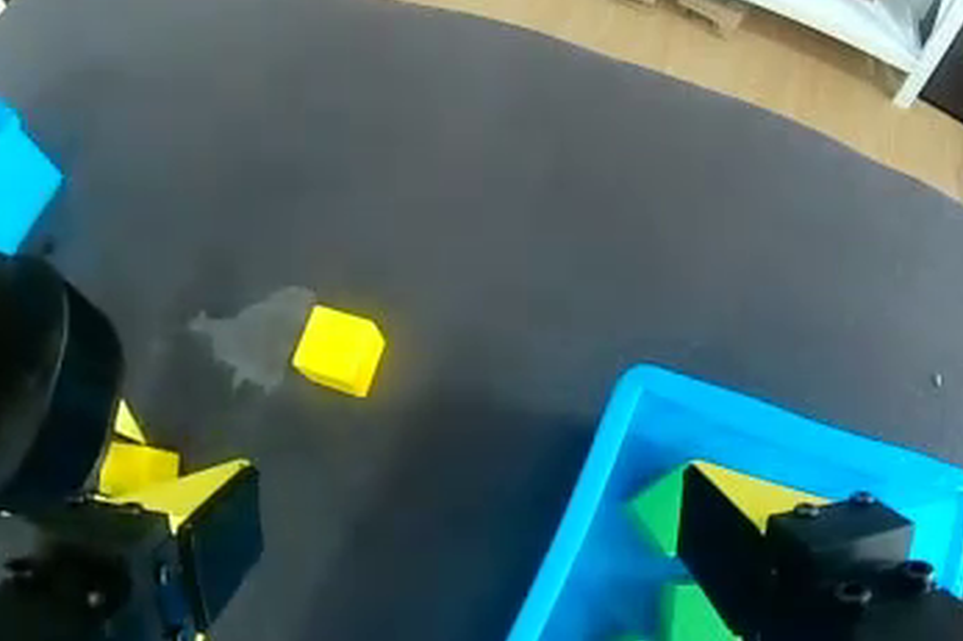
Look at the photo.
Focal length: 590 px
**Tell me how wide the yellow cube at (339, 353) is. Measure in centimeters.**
3.7 centimeters

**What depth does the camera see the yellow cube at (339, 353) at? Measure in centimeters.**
25.1 centimeters

